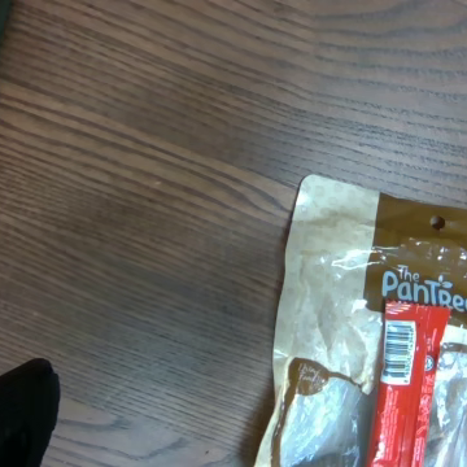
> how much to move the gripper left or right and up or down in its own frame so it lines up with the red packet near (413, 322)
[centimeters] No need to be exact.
7 cm right, 6 cm down
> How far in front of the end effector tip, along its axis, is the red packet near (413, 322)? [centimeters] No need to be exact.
10 cm
